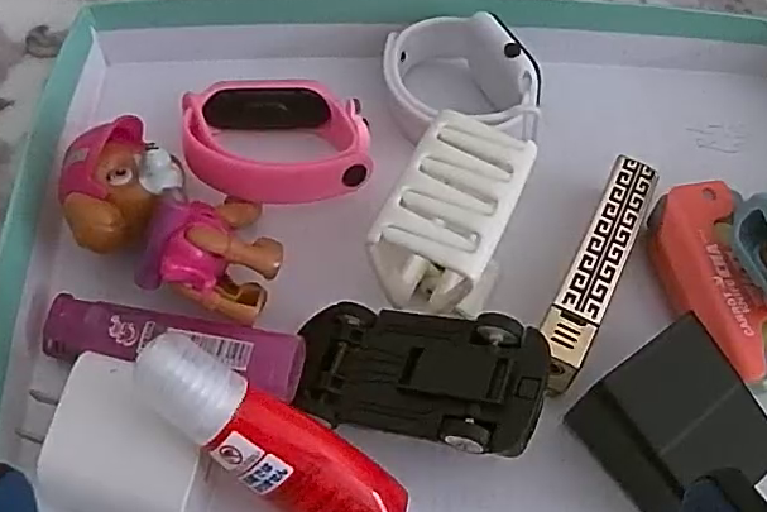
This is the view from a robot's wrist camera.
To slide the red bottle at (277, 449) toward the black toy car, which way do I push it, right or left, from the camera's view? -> right
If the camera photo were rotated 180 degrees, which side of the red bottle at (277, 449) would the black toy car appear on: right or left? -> left
